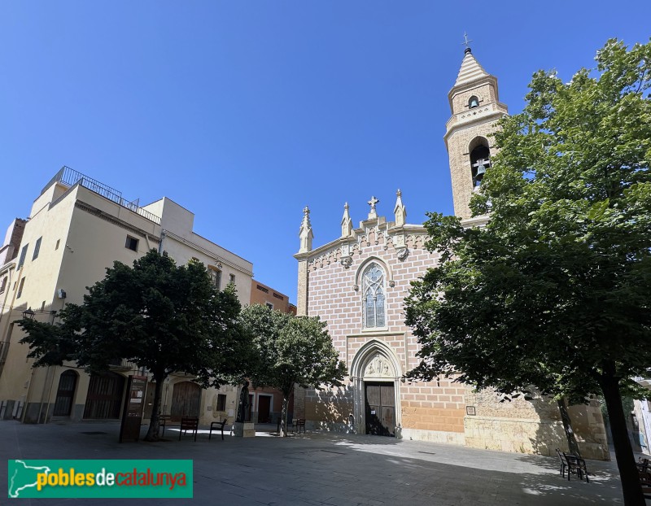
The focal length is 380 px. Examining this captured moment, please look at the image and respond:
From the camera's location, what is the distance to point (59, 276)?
18.2 m

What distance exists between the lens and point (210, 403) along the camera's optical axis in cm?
2420

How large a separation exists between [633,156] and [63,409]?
74.5 ft

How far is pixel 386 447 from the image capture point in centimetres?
1602

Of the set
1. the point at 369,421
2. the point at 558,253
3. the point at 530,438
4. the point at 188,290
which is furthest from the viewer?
the point at 369,421

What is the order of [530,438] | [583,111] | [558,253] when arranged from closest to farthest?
[558,253] < [583,111] < [530,438]

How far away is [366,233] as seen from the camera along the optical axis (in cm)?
2547

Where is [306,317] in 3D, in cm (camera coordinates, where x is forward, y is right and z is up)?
(2209, -111, -376)

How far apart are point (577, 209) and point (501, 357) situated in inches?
127

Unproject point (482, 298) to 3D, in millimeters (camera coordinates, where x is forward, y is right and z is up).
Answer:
(7645, 3152, -909)

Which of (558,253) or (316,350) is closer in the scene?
(558,253)

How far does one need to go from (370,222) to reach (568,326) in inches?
761

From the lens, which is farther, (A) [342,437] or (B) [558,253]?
(A) [342,437]

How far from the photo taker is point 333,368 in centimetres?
2031

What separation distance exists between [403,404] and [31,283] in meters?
21.3

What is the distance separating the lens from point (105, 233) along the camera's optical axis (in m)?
20.5

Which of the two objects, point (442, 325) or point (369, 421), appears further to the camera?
point (369, 421)

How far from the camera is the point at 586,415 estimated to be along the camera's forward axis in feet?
54.2

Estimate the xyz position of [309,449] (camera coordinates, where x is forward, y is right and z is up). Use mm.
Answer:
(14109, -589, -7299)

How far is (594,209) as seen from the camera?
6.19 meters

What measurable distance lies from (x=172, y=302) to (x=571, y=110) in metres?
12.2

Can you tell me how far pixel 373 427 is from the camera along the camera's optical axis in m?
21.9

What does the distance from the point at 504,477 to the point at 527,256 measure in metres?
7.08
